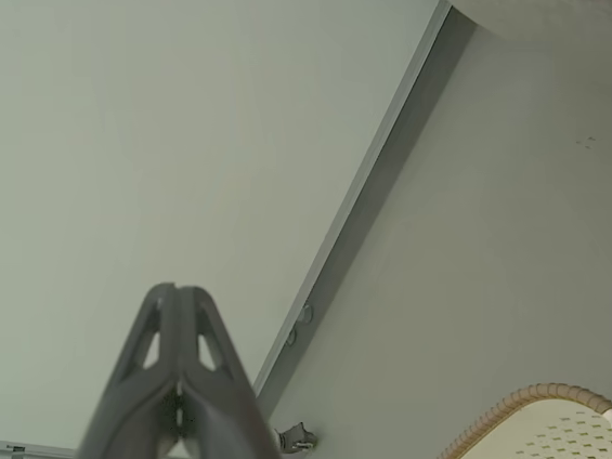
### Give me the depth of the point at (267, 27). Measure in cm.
69.8

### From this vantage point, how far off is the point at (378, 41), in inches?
29.7

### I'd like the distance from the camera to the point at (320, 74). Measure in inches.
29.5

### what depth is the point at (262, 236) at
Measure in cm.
84.7

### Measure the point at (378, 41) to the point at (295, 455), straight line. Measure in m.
0.694

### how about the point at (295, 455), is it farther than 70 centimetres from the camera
Yes.

